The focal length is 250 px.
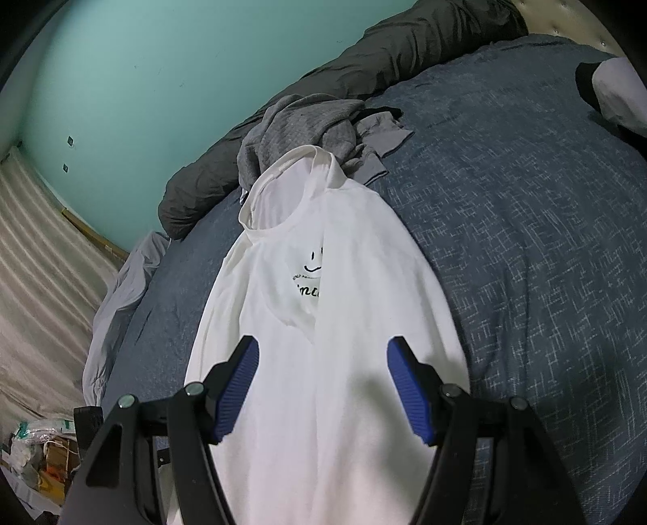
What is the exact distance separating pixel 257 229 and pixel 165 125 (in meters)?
1.101

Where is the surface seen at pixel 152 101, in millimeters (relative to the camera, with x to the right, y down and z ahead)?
(-860, -885, 780)

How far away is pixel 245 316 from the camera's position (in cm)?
30.7

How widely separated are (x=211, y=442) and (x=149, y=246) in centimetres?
148.9

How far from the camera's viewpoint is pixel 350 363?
16.7 cm

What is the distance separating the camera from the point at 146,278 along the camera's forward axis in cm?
104.9

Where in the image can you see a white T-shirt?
(324, 323)

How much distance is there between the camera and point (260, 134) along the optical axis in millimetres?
418

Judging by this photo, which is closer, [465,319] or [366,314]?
[465,319]

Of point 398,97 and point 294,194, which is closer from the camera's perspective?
point 294,194

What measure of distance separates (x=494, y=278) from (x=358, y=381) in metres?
0.127

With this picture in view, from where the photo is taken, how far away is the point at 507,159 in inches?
7.80

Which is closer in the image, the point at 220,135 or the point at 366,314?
the point at 366,314

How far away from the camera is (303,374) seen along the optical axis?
20.5 centimetres

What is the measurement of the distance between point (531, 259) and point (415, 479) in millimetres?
174

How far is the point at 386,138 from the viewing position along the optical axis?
376 millimetres

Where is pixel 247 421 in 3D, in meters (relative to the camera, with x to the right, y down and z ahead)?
(-0.074, 0.142, 0.205)

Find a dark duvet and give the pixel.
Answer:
[404, 53]

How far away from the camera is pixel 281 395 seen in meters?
0.203

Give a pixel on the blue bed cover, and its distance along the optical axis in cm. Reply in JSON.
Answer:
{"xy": [526, 242], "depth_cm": 14.9}
